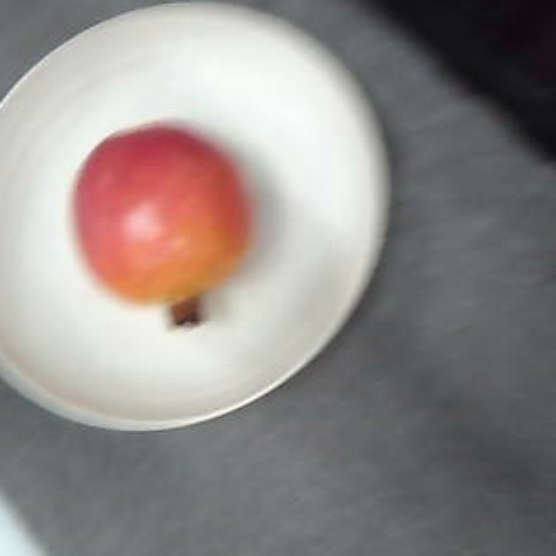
**Question:** A crop window starts centred on the image; to bring it closer to the red fruit at <163, 209>, should it slide right or left?
**Answer:** left

**Question:** With a close-up lens at one fixed working distance, which of the white plate at <233, 73> or the red fruit at <163, 209> would take more scanning to image completely?
**Answer:** the white plate

